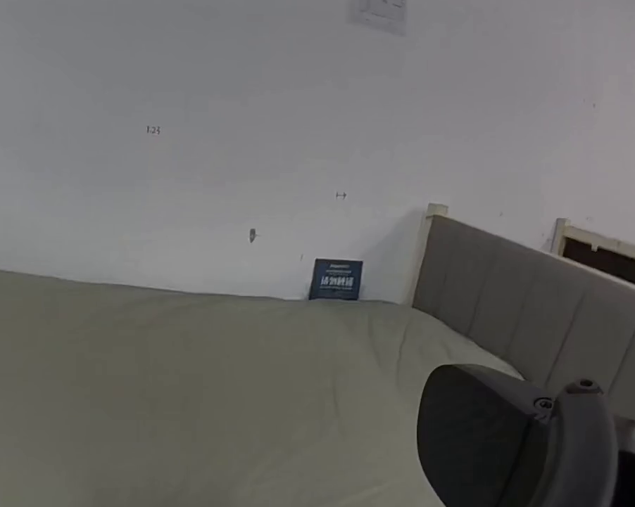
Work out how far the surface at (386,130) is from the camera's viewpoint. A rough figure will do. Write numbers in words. One hundred twenty-eight centimetres.
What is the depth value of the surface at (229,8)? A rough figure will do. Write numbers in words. One hundred centimetres.
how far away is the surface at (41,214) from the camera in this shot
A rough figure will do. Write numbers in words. Ninety-seven centimetres.
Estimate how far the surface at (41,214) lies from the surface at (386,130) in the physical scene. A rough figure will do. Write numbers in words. One hundred twelve centimetres.
